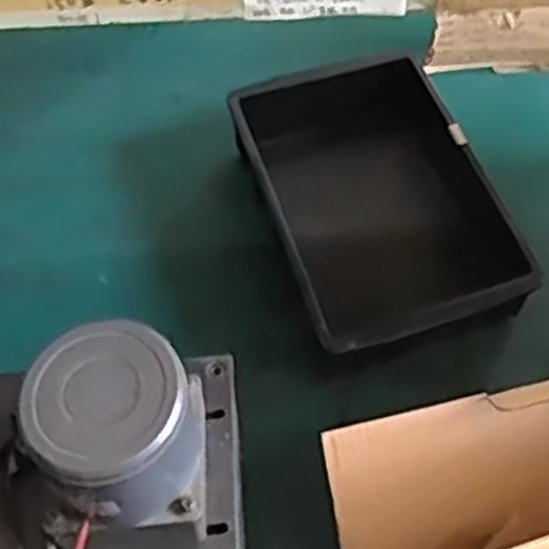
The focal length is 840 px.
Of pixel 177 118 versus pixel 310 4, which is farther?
pixel 177 118

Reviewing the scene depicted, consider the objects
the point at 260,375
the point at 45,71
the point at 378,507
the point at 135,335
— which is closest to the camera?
the point at 135,335

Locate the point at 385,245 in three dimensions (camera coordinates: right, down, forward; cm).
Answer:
(10.3, -2.7, 78.4)

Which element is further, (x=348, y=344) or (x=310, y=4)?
(x=348, y=344)

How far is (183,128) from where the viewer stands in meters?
0.89

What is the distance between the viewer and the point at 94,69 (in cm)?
93.2

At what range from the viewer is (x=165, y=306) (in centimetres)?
78.9

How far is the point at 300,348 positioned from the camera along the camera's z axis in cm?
75.9

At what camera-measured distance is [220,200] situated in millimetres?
846

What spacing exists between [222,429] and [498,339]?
33.3cm

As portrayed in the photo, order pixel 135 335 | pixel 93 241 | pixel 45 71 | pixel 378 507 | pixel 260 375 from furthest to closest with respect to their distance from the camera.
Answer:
pixel 45 71 → pixel 93 241 → pixel 260 375 → pixel 378 507 → pixel 135 335

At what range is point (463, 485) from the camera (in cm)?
61.5

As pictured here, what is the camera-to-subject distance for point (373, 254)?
77.6 cm

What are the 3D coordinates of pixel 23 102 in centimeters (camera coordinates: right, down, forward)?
(-27.5, -19.0, 93.0)

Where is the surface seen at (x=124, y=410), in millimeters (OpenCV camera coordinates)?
(-69, 61, 410)

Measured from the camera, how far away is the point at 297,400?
74.2cm

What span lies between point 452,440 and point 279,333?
0.21m

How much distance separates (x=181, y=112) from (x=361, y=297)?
29.8cm

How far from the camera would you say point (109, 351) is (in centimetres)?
41.8

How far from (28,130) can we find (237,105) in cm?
25.3

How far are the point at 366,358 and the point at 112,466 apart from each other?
0.39m

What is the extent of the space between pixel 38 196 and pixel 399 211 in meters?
0.37

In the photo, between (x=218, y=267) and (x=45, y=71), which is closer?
(x=218, y=267)
